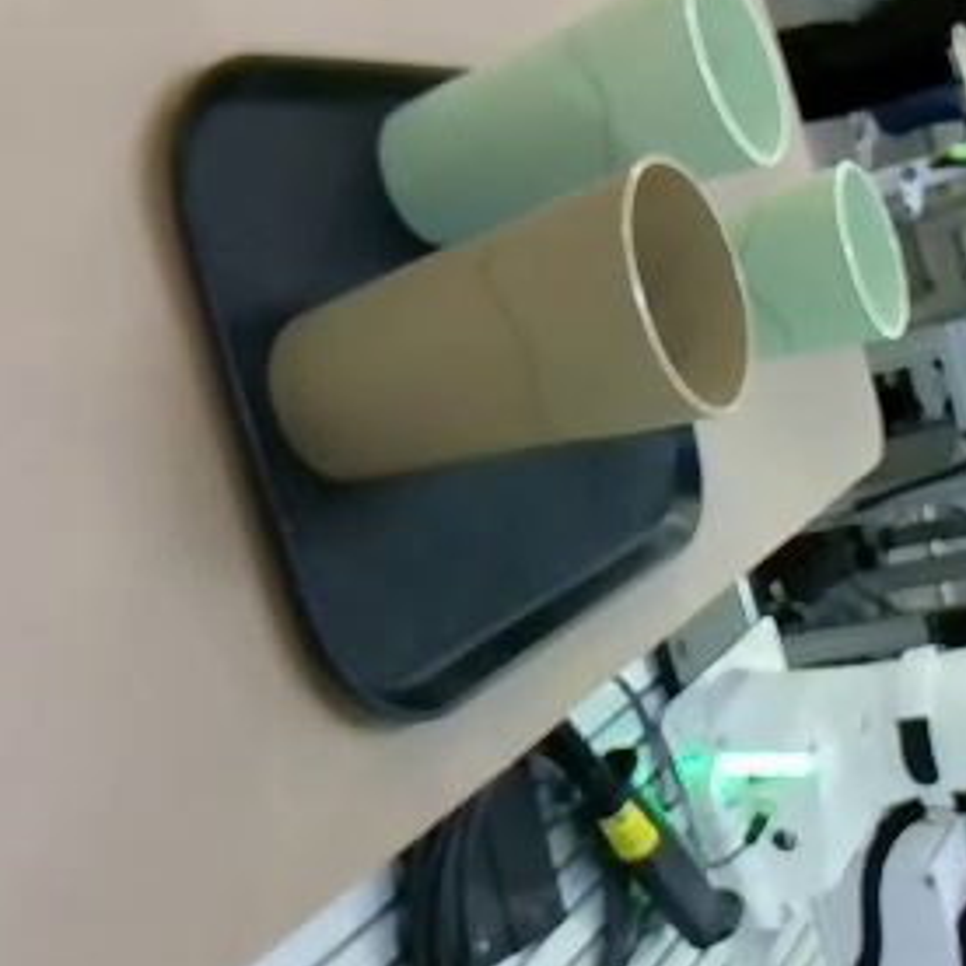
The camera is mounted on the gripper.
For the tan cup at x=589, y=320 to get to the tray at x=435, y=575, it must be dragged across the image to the left.
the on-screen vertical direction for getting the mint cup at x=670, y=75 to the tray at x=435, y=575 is down
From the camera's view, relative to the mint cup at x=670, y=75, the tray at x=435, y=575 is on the left.
